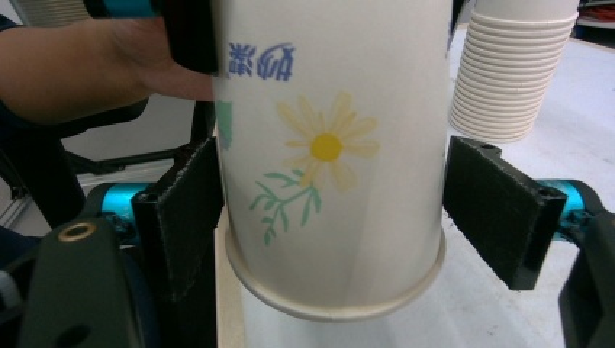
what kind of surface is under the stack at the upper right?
It's sitting on a white tabletop.

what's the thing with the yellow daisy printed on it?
It's a paper cup, held upside down.

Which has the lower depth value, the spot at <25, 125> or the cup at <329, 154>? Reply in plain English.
The nearer one is the cup at <329, 154>.

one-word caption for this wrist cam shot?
Grasping

